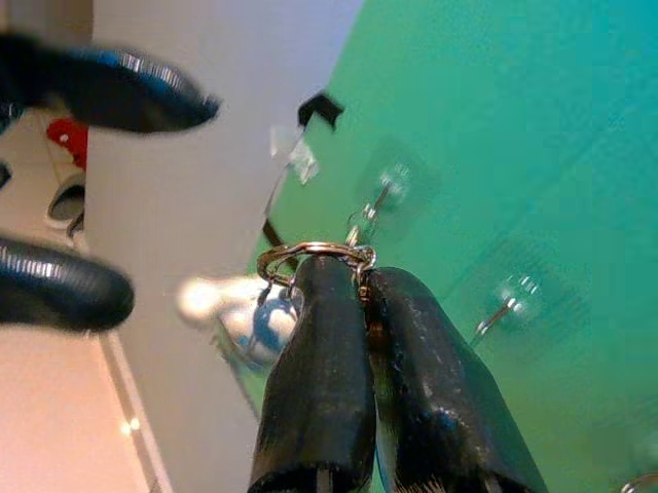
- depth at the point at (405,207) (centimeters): 25
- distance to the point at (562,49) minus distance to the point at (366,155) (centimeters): -9
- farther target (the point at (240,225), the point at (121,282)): point at (240,225)
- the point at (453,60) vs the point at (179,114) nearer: point at (179,114)
